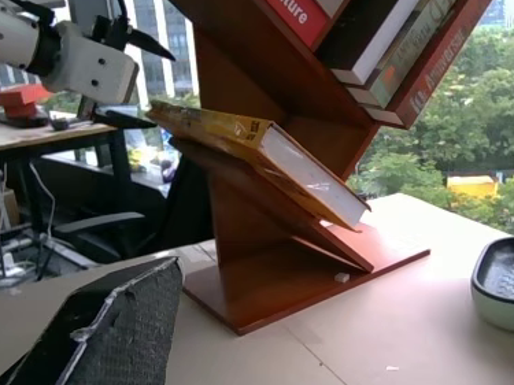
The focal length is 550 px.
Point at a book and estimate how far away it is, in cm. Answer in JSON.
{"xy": [258, 151], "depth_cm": 43.0}
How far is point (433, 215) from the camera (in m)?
0.770
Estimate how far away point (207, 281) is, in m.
0.619
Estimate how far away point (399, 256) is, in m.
0.635
